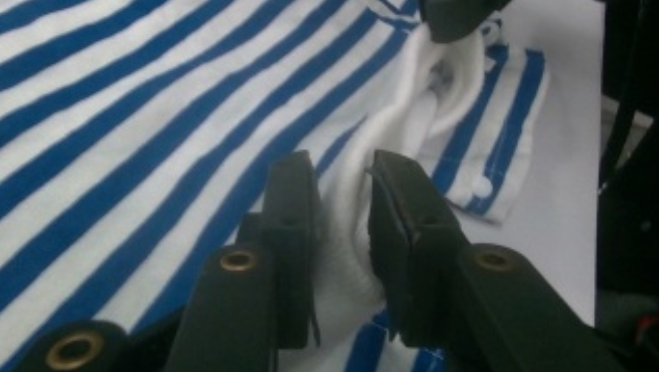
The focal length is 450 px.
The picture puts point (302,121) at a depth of 183 millimeters.
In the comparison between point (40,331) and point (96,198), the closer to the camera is point (40,331).
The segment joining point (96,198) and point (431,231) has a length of 111 millimeters.
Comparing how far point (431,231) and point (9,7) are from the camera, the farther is point (9,7).
